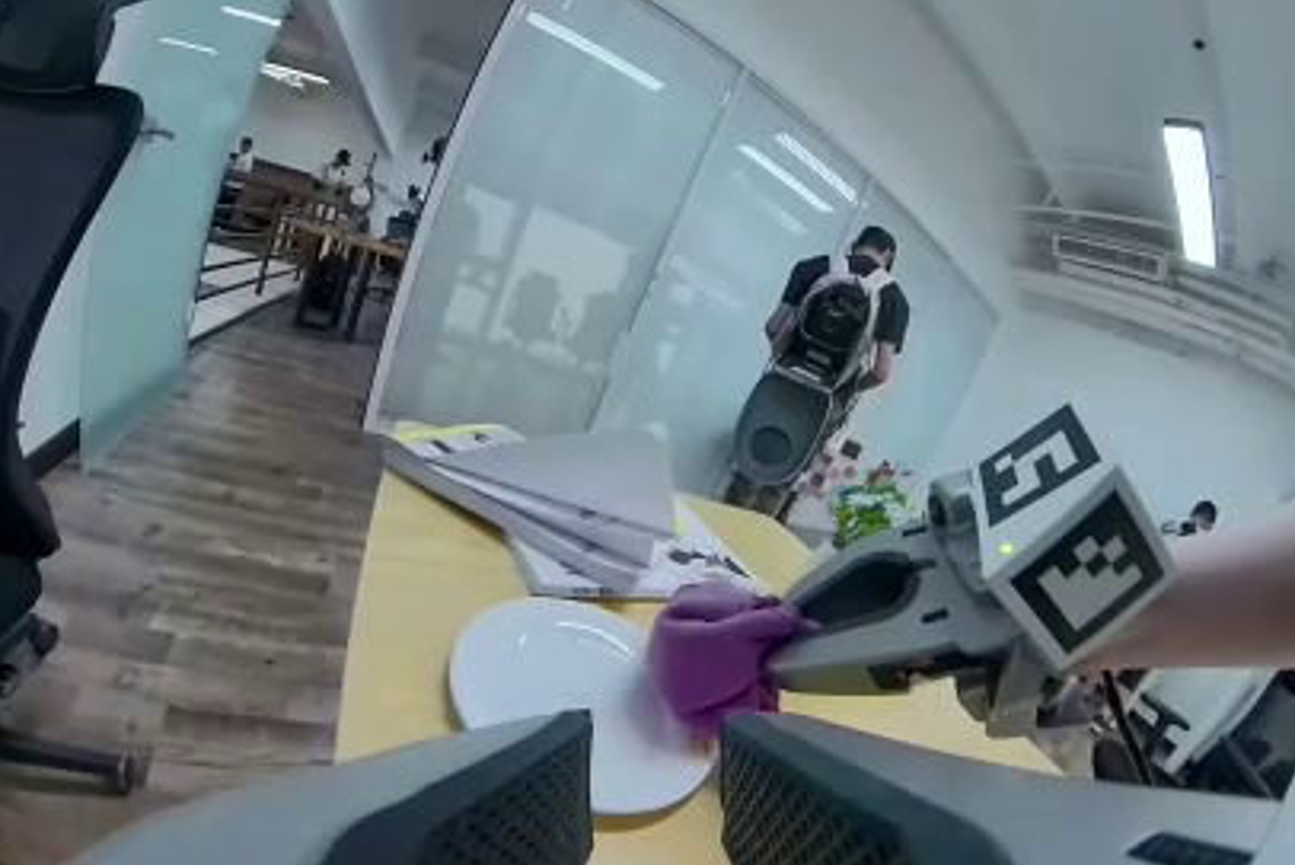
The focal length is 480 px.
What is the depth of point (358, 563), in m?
1.300
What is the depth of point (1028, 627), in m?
0.154
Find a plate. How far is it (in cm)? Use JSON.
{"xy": [531, 659], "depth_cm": 26.6}
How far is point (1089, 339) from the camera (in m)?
3.221
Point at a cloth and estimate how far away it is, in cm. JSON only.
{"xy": [712, 639], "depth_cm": 23.9}
